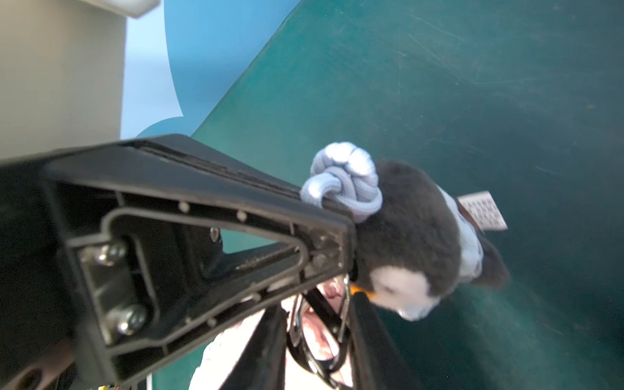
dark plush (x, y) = (x=411, y=230)
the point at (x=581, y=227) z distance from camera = 14.7 cm.
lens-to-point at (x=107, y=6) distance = 6.2 cm.
